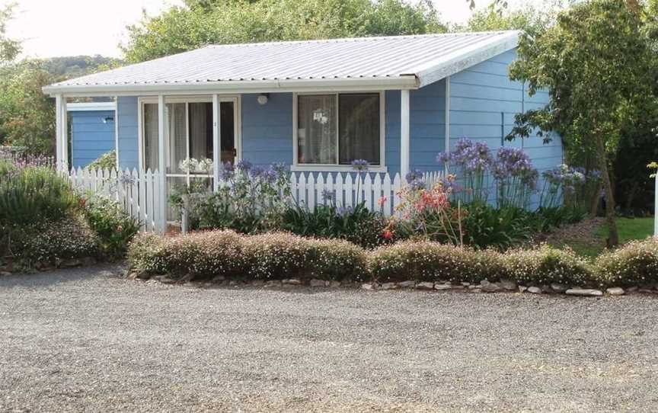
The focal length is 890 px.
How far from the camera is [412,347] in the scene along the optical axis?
7125 millimetres

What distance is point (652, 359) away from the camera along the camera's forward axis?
6625 mm

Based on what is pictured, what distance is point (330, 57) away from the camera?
15070 millimetres

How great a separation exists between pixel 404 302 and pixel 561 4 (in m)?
30.0

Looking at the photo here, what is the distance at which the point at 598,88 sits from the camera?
39.5 ft

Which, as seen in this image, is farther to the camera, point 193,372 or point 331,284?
point 331,284

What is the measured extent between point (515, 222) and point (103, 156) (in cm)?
1112

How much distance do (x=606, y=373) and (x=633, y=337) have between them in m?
1.22

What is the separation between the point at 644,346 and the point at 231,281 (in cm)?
503

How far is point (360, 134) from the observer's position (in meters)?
14.4

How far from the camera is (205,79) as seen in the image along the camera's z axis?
13539 millimetres

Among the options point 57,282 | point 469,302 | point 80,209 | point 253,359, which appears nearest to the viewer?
point 253,359

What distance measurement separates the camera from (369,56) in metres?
14.7

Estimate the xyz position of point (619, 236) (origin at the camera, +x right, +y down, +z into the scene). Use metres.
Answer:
(4.82, 0.50, 14.84)

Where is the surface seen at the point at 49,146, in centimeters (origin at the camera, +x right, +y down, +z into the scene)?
(-854, -183, 2734)

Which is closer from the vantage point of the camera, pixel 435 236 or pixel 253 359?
pixel 253 359

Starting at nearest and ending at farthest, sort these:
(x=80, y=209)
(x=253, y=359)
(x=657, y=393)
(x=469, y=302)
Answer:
(x=657, y=393)
(x=253, y=359)
(x=469, y=302)
(x=80, y=209)

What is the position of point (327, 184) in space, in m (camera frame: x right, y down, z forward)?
(-0.03, -0.32, 12.66)

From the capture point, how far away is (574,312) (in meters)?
8.39

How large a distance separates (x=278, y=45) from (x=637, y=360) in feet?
41.9

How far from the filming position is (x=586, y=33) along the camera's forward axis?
12.0 meters

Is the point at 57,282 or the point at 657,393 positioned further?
the point at 57,282

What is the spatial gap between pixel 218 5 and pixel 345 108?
27270mm
